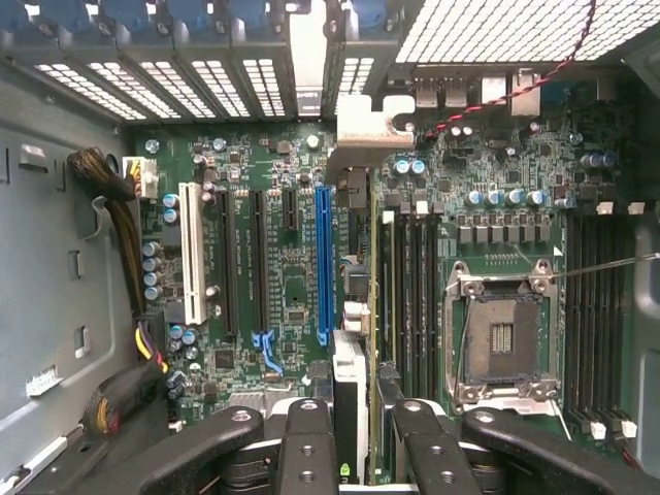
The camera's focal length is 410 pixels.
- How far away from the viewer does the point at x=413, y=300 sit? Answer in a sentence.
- Along the camera's viewing axis, the point at x=413, y=300 is 26.1 cm out.
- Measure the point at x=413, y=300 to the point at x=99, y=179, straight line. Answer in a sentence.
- Going straight from the point at x=413, y=300 to the point at x=99, y=179 covers 18.8 cm.
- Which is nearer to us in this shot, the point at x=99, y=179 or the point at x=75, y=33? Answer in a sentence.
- Of the point at x=99, y=179 and the point at x=75, y=33, the lower depth value goes to the point at x=75, y=33.
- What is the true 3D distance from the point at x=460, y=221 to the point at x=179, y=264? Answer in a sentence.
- As the crow flies, the point at x=460, y=221 to the point at x=179, y=264 is 18.2 cm.
